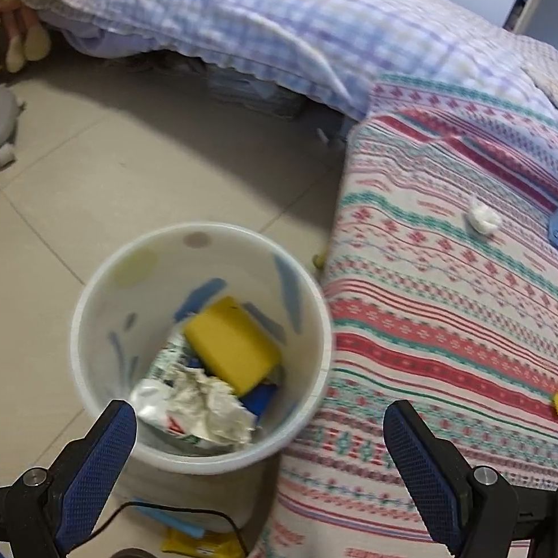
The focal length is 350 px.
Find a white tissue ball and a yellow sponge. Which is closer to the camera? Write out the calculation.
White tissue ball: pixel (483, 220), depth ≈ 27.4 cm
Yellow sponge: pixel (230, 347), depth ≈ 30.6 cm
Comparison: 27.4 < 30.6
Closer to the camera: white tissue ball
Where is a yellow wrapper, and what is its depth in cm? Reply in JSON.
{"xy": [205, 545], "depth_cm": 36.6}
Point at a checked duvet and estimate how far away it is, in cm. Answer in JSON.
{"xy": [273, 25], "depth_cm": 41.7}
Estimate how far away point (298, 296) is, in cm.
25.3
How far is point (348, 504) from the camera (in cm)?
17.5
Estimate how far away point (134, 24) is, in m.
0.542
